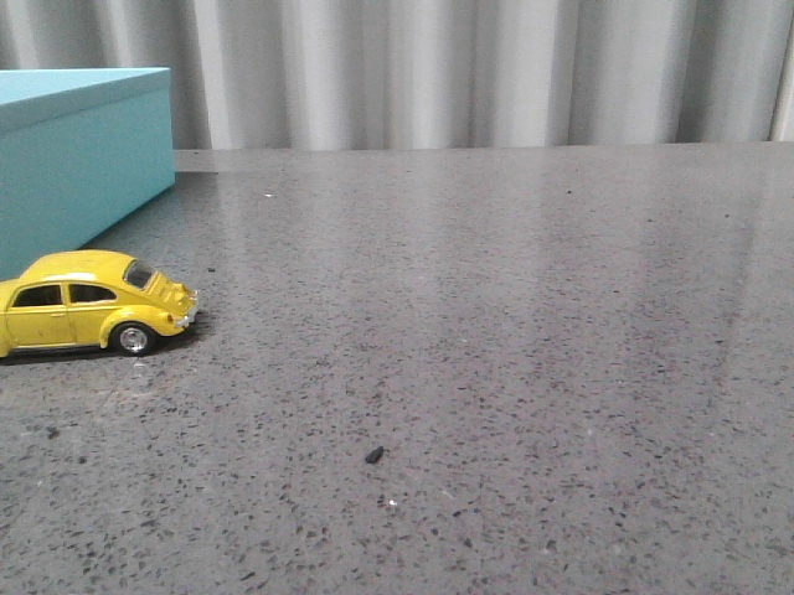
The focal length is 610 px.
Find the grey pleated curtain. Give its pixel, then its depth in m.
(246, 73), 0.718 m
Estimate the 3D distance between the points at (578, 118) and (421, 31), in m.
0.24
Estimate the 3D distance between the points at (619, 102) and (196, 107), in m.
0.54
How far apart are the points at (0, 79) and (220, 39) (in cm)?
23.1
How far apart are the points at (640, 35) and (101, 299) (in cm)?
65.8
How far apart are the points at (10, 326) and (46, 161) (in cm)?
13.8
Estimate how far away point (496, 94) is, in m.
0.74
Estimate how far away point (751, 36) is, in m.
0.68
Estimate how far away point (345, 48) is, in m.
0.70
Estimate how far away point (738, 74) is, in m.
0.70
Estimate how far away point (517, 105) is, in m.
0.72
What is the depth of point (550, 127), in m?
0.72
